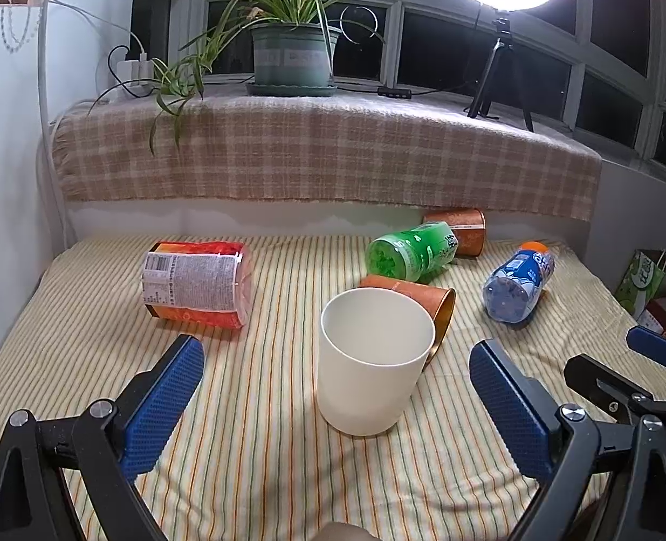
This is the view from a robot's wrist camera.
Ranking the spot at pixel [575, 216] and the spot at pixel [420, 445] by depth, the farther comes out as the spot at pixel [575, 216].
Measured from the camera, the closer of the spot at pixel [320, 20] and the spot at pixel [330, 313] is the spot at pixel [330, 313].
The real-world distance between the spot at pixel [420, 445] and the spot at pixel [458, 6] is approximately 1.374 m.
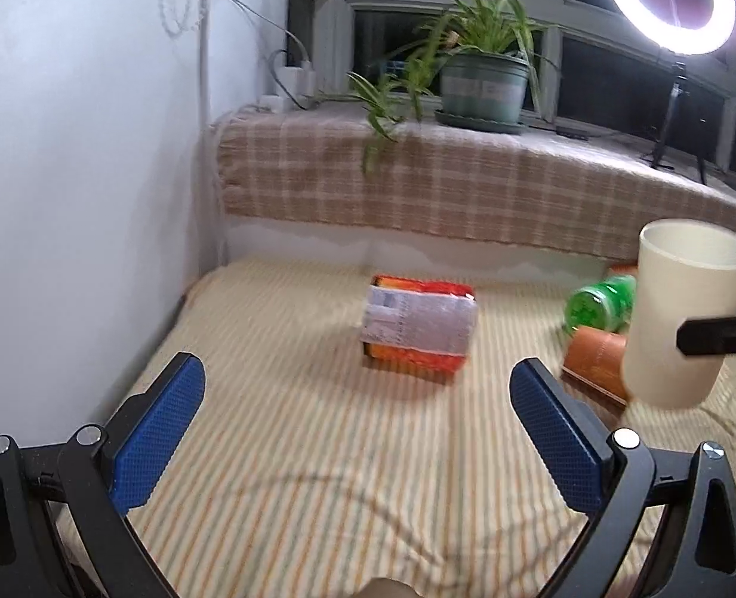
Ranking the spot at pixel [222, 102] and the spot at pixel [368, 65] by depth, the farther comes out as the spot at pixel [368, 65].
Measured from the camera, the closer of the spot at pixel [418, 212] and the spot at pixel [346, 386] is the spot at pixel [346, 386].
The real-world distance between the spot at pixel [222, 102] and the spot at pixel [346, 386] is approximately 0.455 m.
